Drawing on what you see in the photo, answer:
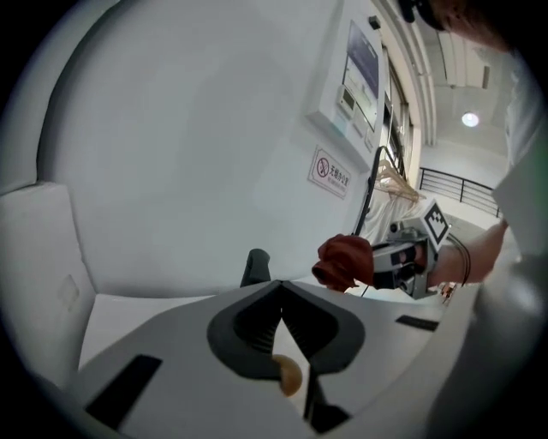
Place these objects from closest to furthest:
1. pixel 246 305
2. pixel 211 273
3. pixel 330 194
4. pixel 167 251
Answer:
pixel 246 305
pixel 167 251
pixel 211 273
pixel 330 194

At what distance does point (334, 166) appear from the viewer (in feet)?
1.323

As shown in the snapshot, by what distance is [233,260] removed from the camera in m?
0.307

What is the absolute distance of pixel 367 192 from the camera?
1.837 ft

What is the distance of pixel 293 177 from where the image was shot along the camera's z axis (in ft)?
1.084

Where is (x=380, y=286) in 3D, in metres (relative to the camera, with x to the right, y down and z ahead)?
(0.154, 0.101, 0.148)

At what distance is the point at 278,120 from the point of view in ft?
0.843

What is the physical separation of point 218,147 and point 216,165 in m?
0.036

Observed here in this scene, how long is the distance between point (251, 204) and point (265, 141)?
144 millimetres

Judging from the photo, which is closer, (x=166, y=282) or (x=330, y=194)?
(x=166, y=282)

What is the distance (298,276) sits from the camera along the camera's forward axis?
47.0 centimetres

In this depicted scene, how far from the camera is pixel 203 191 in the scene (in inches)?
8.83

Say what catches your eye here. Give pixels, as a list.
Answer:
- faucet [255,267]
- bowl [290,376]

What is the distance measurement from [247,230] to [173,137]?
24.1 centimetres

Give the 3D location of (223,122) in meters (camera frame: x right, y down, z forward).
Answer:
(-0.099, -0.182, 0.200)

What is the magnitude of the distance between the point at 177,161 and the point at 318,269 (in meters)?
0.293

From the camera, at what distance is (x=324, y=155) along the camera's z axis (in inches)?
14.39

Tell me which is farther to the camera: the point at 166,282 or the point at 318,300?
the point at 166,282
